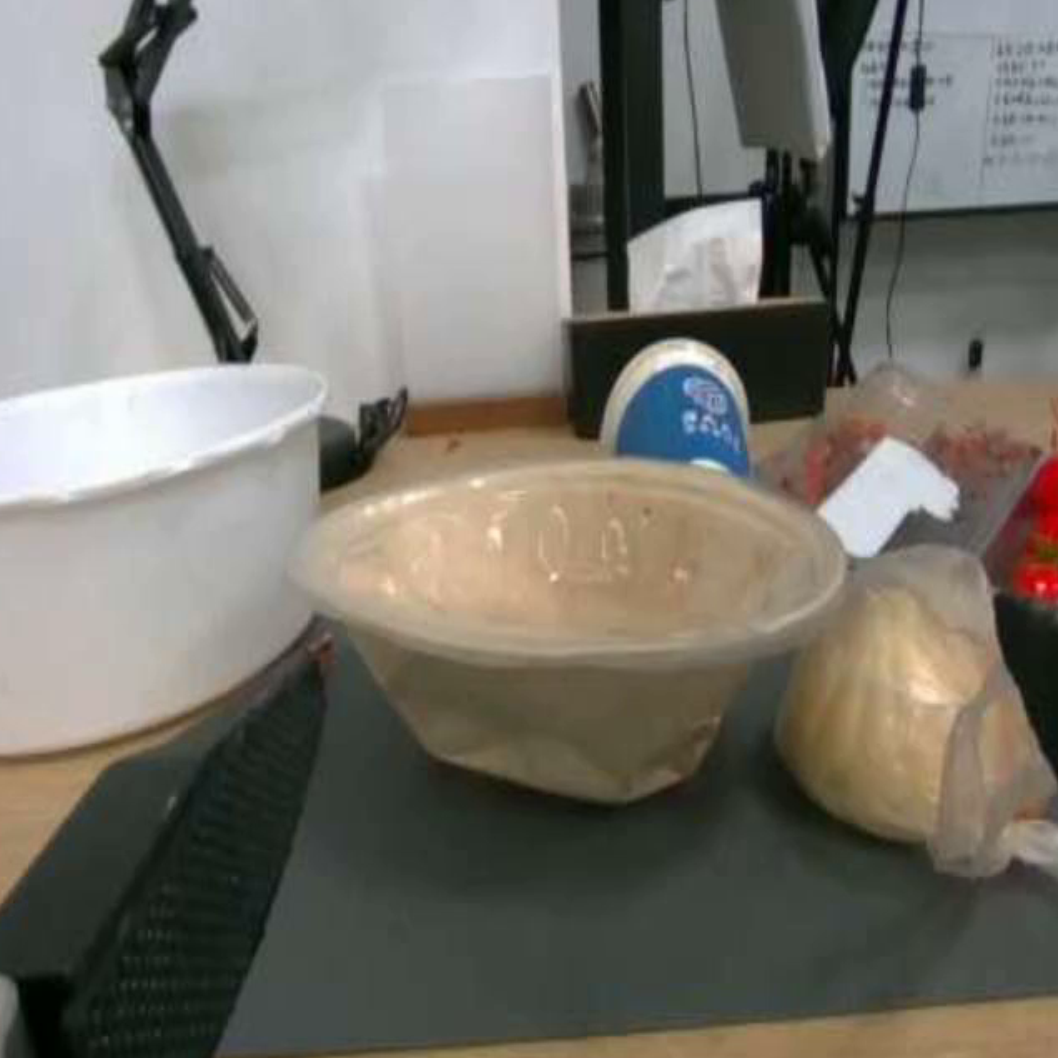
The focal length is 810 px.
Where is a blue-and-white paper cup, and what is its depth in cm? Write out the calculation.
Pixel: (679, 401)
Opposite edges: (613, 390), (747, 413)
Size in the image = √((747 - 613)² + (413 - 390)²) = 136 px
True size ≈ 7.6 cm
Depth = focal length · true size / size in the image = 810 · 7.6 / 136 = 45.3 cm
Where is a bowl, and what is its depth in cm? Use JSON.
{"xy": [613, 684], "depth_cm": 23.1}
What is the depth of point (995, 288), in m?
2.753
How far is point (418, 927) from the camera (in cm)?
23.9
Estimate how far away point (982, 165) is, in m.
2.463
